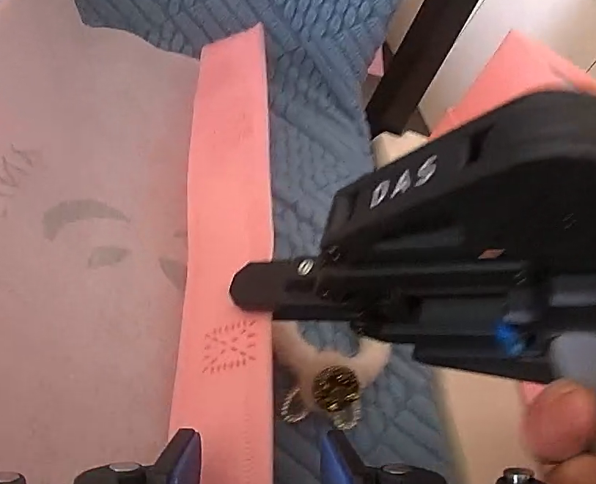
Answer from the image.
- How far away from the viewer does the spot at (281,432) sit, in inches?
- Somewhere near 8.4 in.
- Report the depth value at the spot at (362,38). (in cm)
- Roughly 40.8 cm.
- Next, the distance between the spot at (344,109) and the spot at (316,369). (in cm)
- ~25.6 cm
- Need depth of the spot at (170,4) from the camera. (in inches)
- Depth: 14.4 in.
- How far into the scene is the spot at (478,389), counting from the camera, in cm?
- Roughly 27.9 cm.
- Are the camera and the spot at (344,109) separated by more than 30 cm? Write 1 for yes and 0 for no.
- 1
